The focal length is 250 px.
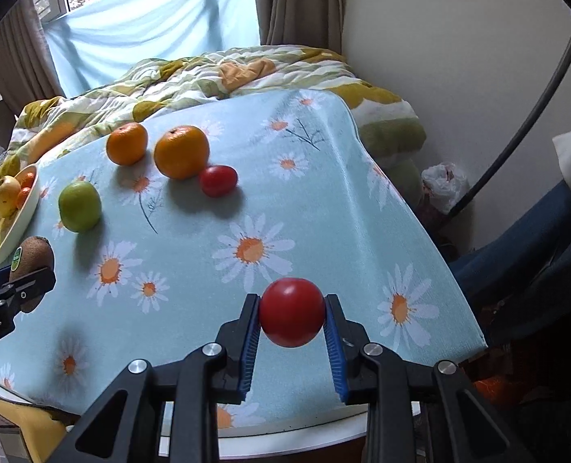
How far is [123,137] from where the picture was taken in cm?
23.0

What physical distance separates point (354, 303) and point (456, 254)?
67.1 centimetres

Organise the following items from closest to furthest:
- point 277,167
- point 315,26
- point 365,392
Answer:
point 365,392, point 277,167, point 315,26

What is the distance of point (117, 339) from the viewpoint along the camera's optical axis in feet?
0.498

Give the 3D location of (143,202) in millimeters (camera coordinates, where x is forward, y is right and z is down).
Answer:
(227, -146, -30)

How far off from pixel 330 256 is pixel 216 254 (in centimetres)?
9.0

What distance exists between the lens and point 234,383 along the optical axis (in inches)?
2.58

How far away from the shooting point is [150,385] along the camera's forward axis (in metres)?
0.059

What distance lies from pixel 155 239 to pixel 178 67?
1087mm

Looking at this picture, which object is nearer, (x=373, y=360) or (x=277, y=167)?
(x=373, y=360)

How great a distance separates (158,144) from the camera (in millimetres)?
211

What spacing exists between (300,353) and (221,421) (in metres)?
0.071

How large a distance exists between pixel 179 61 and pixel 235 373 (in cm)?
128.2

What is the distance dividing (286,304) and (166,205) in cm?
17.7

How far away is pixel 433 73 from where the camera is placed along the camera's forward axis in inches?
21.28

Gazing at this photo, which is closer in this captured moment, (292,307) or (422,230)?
(292,307)

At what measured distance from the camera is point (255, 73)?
0.757 m

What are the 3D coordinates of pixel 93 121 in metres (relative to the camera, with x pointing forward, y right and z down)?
(0.681, -0.743, -0.436)

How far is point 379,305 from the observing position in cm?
16.2

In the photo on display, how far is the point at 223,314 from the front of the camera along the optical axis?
167mm

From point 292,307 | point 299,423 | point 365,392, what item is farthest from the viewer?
point 299,423

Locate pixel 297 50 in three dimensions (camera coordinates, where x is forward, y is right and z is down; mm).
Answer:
(885, 47, -798)

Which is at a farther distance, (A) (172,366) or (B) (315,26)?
(B) (315,26)
